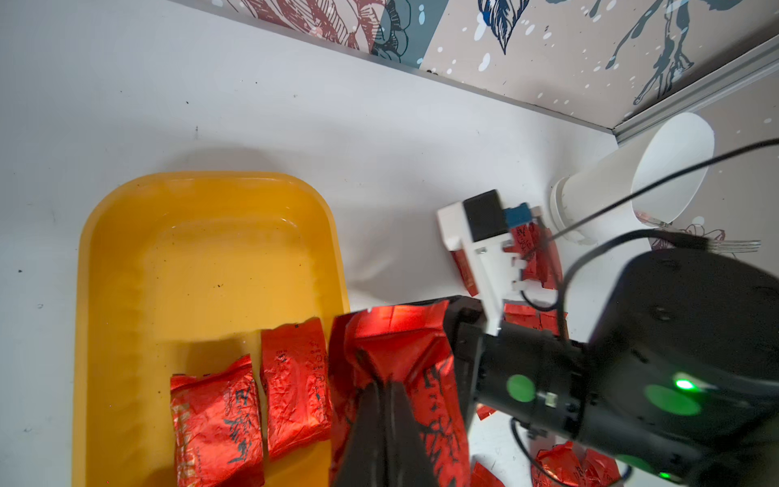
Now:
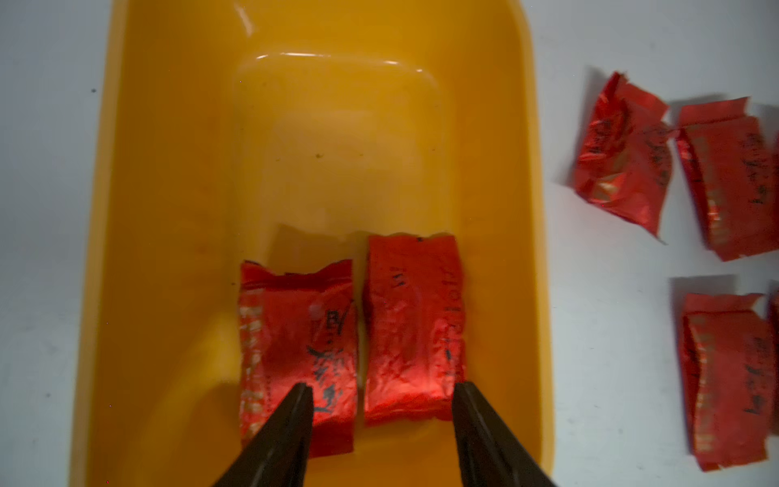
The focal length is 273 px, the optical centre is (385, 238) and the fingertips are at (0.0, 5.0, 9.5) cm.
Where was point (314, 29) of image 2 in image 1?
[208, 208]
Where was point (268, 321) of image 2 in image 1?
[194, 410]
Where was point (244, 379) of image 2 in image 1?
[179, 455]
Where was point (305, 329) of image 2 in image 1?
[221, 408]
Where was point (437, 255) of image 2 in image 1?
[308, 334]
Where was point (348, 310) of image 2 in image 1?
[250, 387]
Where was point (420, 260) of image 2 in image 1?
[296, 340]
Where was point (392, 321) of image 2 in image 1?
[280, 386]
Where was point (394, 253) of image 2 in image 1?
[279, 339]
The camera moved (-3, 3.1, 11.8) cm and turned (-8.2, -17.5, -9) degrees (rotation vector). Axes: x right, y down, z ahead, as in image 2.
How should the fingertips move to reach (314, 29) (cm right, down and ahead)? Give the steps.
Match in image 1: (208, 208)
Lens distortion: small, but non-square pixels can throw off triangulation
Depth by eye ≈ 15.7 cm
Right of the camera ≈ -4.1 cm
Down from the camera ≈ -11.2 cm
Offset = (right, down, depth) - fingertips = (-4.1, -11.2, 15.7) - (0.0, 5.0, 9.5) = (-4.1, -16.2, 6.2) cm
Between the fingers? no
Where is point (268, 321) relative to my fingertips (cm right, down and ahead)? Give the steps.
Match in image 1: (194, 410)
Lens distortion: small
With the camera's turn undone = (194, 410) rotated by (8.2, 17.5, 9) degrees = (290, 321)
Parallax in x = 290 - 268 = 22 px
Pixels from centre = 290 - 385 = -95 px
Depth = (focal length · move right - pixels from centre · move ahead) / parallax = (273 · (-3) - (-95) · 11.8) / 22 = (-819 - (-1121)) / 22 = 302 / 22 = 13.7 cm
Right of the camera ≈ -5.9 cm
Down from the camera ≈ 3.9 cm
Offset = (right, down, depth) - fingertips = (-5.9, 3.9, 13.7) - (0.0, 5.0, 9.5) = (-5.9, -1.1, 4.2) cm
Between the fingers? no
